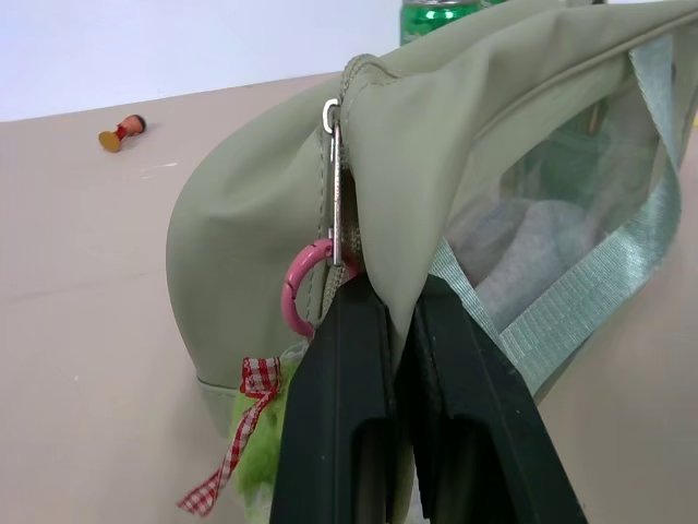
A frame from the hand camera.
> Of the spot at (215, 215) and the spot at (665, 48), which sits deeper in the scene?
It would be the spot at (665, 48).
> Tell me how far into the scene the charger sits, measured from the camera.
I don't see a charger.
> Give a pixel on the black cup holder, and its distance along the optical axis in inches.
This photo doesn't show any black cup holder.
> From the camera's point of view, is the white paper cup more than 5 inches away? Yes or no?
I'd need a view that shows the white paper cup, and this one doesn't.
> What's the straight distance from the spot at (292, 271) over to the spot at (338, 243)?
Around 0.5 inches, point to point.
